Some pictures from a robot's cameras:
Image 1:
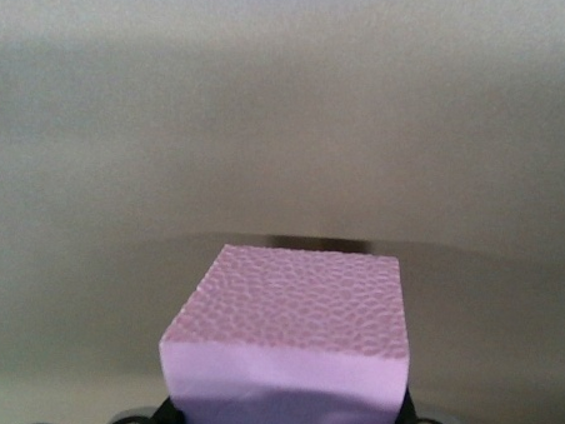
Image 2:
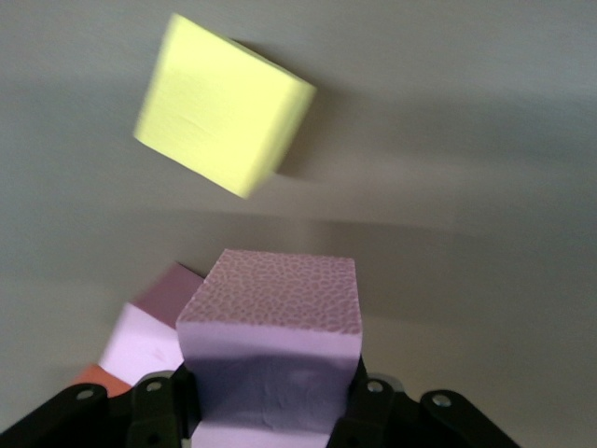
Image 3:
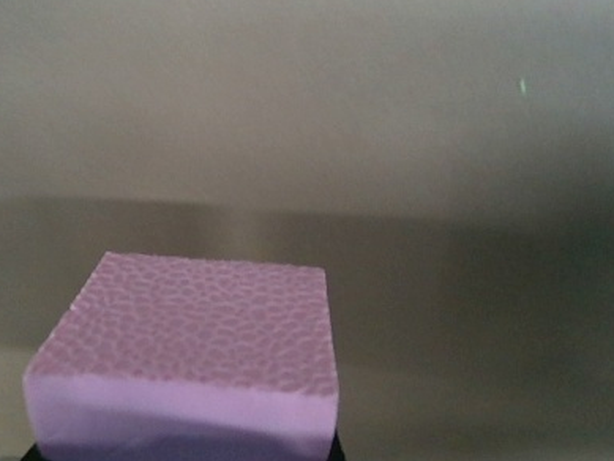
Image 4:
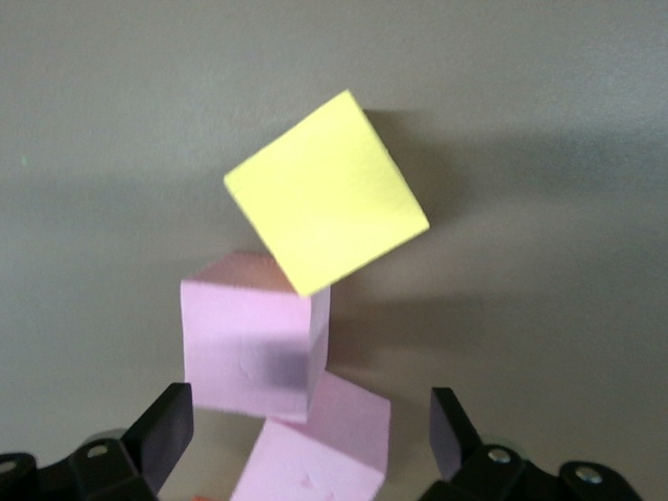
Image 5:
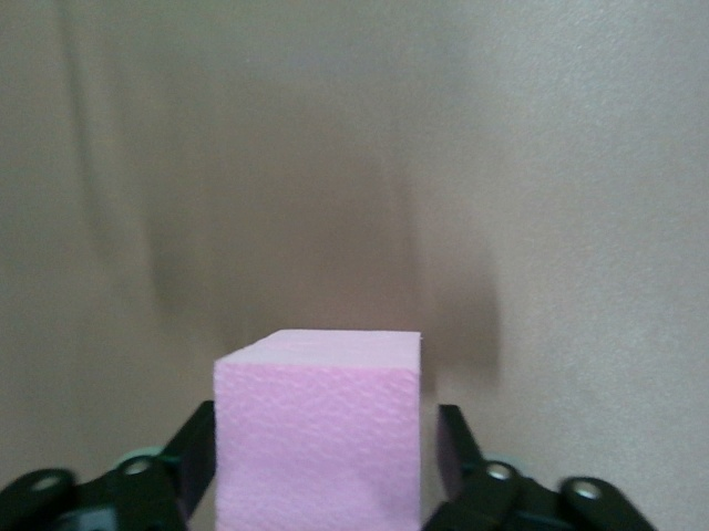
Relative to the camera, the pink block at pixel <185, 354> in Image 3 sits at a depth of 12.0 cm.
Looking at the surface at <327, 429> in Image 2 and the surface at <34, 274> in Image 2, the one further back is the surface at <34, 274> in Image 2.
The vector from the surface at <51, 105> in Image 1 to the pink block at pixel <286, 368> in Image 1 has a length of 12.5 cm.
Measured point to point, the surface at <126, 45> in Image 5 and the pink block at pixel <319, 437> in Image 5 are 19.8 cm apart.
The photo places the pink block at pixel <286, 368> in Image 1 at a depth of 11.6 cm.
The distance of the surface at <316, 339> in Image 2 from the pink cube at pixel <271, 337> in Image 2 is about 1.4 cm.
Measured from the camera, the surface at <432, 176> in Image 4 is 20.8 cm away.
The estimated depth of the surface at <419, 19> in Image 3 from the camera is 20.8 cm.
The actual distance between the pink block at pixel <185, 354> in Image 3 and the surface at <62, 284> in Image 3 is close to 14.1 cm.
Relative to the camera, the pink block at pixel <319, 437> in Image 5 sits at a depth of 11.4 cm.
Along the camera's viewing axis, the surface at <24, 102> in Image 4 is 22.9 cm out.
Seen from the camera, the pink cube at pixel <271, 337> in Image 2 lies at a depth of 11.6 cm.
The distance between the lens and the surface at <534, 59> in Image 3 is 21.8 cm.
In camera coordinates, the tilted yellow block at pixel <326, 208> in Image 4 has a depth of 15.5 cm.
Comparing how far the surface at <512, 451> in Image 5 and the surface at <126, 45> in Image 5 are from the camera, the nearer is the surface at <512, 451> in Image 5.
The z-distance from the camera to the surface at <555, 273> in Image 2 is 23.3 cm.
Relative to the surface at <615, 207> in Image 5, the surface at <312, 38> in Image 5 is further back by 2.3 cm.
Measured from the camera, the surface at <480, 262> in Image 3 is 25.1 cm away.
